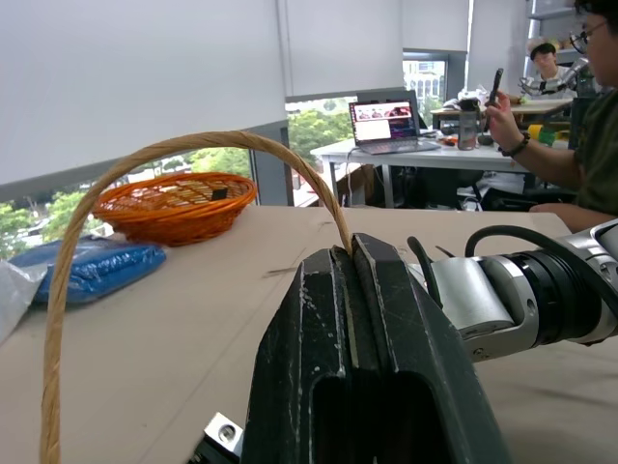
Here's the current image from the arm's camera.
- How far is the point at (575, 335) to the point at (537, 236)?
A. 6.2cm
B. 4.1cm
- A.
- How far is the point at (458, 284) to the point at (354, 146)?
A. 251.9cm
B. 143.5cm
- B.
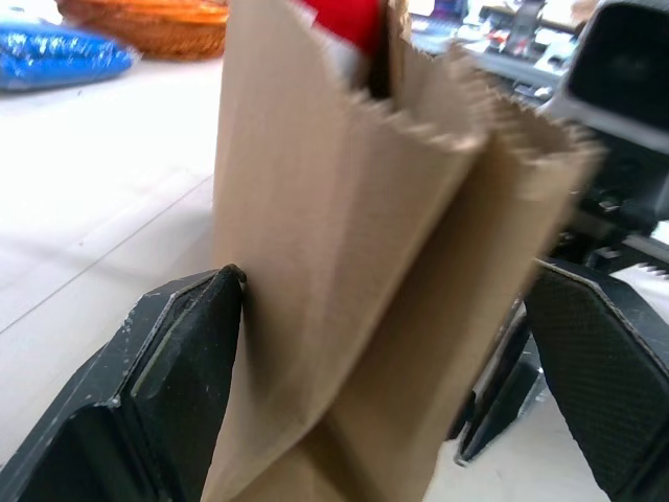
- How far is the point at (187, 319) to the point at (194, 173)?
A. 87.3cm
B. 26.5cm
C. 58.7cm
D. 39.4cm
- B.
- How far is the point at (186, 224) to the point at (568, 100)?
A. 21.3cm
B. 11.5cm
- A.
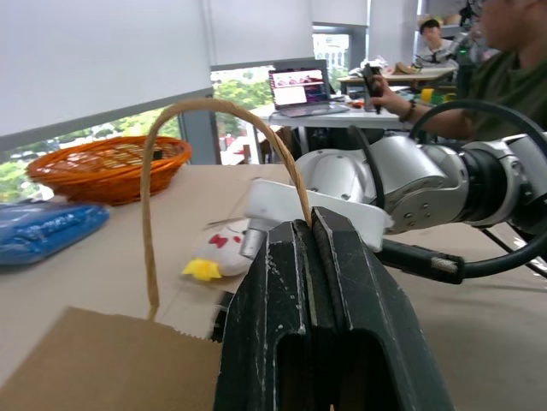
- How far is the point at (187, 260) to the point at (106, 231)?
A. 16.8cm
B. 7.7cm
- A.
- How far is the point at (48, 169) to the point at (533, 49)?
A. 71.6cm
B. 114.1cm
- B.
